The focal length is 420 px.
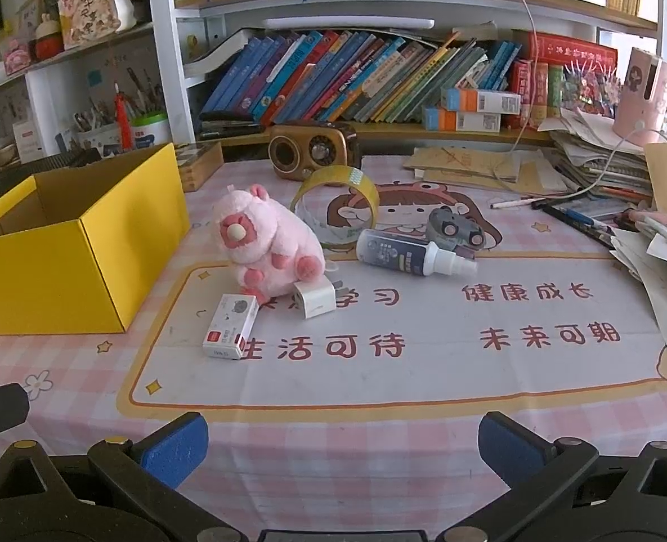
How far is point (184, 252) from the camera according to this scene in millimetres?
469

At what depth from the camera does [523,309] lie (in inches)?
13.59

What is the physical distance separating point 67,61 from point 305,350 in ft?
3.461

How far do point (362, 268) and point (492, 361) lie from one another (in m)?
0.164

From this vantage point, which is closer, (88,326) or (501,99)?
(88,326)

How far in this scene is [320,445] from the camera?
0.811 feet

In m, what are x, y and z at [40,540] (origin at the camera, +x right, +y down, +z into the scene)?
(-0.046, 0.040, 0.043)

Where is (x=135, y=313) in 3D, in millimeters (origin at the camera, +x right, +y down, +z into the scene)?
(-191, 37, 373)

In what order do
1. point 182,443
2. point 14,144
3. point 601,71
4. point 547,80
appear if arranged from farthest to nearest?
1. point 14,144
2. point 547,80
3. point 601,71
4. point 182,443

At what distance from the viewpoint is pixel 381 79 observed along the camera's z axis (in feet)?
2.442

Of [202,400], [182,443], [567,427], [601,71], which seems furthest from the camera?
[601,71]

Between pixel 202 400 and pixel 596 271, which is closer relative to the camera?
pixel 202 400

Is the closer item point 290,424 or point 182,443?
point 182,443

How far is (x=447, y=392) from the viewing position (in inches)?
10.88

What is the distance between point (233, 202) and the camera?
1.059 ft

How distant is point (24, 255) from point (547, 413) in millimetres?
441

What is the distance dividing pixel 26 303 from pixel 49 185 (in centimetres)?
23.5

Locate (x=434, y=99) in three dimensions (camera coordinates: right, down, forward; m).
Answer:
(0.191, -0.334, 0.750)

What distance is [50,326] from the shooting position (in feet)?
1.140

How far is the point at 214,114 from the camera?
76.4 centimetres

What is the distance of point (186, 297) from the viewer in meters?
0.391

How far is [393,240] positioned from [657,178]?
435 millimetres

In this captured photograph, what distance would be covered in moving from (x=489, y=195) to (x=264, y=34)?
531 millimetres
